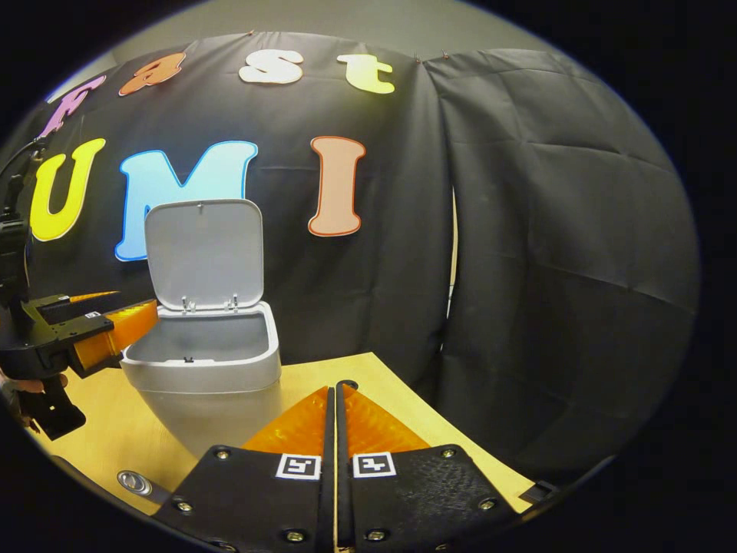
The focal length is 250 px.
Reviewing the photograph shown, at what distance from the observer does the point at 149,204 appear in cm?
34.6

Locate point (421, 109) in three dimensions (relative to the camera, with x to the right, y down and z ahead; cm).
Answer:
(19.8, -60.7, 60.2)

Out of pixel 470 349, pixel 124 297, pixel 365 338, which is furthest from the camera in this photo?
pixel 365 338

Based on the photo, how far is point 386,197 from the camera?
651mm

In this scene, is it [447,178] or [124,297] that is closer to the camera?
[124,297]

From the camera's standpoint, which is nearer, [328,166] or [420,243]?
[328,166]

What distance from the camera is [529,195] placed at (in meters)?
0.471

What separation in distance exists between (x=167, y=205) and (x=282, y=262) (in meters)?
0.321

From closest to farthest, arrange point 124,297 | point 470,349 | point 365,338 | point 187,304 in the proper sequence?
point 187,304 → point 124,297 → point 470,349 → point 365,338

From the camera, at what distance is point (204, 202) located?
0.911ft

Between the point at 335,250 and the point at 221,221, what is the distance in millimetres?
347

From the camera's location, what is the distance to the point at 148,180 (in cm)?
33.1

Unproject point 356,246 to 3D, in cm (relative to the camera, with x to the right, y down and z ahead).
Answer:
(-3.1, -9.2, 64.8)

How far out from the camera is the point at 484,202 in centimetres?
56.6

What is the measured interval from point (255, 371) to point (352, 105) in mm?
745

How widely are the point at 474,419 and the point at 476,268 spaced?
1.717 feet

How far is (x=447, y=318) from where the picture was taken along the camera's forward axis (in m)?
0.719

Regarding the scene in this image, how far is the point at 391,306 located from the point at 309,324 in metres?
0.249

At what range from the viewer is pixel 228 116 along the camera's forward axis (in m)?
0.394

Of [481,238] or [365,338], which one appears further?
[365,338]

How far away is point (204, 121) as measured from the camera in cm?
36.8

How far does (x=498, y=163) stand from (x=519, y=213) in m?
0.160

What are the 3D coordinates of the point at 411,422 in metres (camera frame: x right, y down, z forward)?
(0.096, 0.321, 0.399)
